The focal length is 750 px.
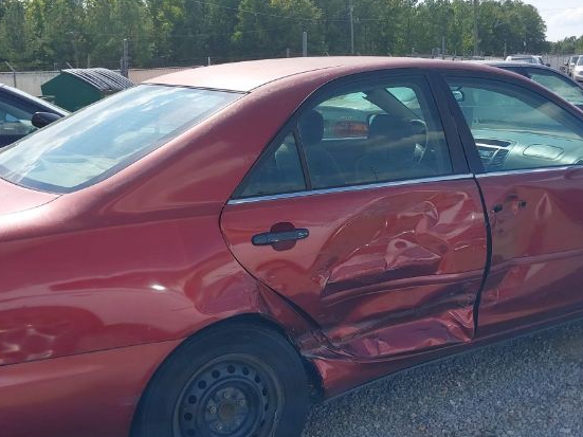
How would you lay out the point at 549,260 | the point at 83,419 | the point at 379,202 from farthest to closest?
the point at 549,260 → the point at 379,202 → the point at 83,419

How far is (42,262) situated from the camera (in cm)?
244

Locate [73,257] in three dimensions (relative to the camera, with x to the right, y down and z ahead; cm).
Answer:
(-72, 13, 248)

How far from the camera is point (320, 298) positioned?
117 inches

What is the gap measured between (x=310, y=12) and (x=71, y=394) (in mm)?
57158

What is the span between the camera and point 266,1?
191 ft

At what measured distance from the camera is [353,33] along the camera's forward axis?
60.5m

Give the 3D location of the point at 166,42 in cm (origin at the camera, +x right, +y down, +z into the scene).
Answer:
(-1002, -1410, 6067)

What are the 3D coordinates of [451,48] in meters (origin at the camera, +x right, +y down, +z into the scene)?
(14.57, -15.53, 68.56)

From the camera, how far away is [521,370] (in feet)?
12.9

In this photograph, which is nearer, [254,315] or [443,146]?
[254,315]

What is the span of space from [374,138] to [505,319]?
111 centimetres

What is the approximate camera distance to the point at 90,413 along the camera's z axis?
8.38ft

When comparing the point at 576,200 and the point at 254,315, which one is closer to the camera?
the point at 254,315

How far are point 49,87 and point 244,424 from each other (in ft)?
37.2

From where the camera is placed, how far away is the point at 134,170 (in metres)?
2.70

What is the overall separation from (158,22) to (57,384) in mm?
64676

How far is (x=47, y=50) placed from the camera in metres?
55.4

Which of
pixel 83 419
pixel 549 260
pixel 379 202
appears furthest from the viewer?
pixel 549 260

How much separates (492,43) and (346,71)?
81.3 m

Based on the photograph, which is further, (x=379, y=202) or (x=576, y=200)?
(x=576, y=200)

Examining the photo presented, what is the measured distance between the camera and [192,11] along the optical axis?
63.9 m

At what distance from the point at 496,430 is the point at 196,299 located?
5.18 ft
